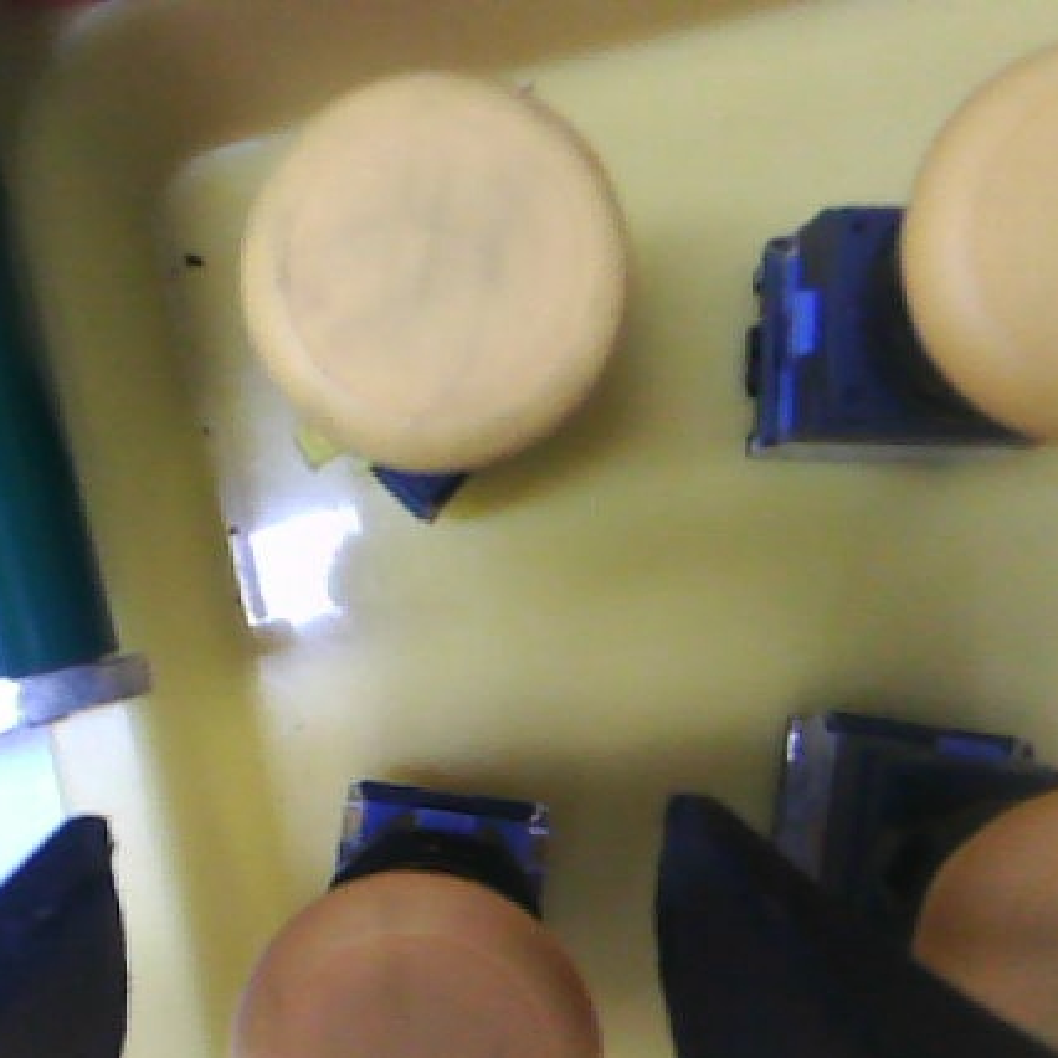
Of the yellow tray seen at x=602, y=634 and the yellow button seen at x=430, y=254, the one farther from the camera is the yellow tray.
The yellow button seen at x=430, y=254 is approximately 3.7 centimeters in width.
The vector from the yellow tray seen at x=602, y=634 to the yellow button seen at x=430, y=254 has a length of 9.1 centimeters.
